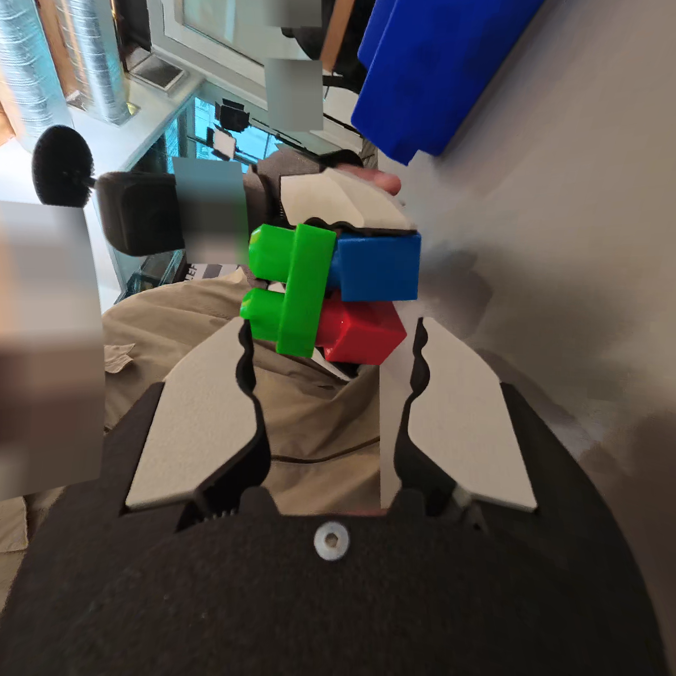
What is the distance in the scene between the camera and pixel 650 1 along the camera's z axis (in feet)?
0.48

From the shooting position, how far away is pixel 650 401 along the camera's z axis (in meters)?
0.10

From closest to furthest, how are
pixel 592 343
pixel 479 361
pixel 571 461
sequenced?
pixel 571 461, pixel 479 361, pixel 592 343

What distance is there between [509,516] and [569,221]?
16.0 centimetres

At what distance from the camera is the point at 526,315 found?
0.16 metres

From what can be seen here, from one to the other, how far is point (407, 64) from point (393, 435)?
1.021 feet

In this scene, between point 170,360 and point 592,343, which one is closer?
point 592,343

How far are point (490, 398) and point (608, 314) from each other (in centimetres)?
8.6

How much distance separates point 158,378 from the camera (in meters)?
0.40

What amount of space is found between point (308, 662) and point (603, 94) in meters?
0.25

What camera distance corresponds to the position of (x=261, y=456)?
0.237ft

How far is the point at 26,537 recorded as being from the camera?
282 millimetres

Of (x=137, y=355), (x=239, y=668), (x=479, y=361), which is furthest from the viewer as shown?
(x=137, y=355)

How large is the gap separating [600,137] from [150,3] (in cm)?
574.0

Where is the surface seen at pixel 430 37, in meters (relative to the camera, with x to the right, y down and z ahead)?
(0.073, -0.238, 0.233)

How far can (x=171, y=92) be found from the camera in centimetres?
360.0

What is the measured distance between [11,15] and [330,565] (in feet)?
11.41

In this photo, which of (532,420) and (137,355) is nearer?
(532,420)

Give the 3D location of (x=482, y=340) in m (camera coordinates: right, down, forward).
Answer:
(0.091, 0.002, 0.185)

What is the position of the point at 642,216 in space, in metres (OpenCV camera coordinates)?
(0.126, -0.050, 0.122)

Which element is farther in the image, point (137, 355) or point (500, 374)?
point (137, 355)

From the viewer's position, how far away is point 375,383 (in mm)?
492

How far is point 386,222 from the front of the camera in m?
0.13
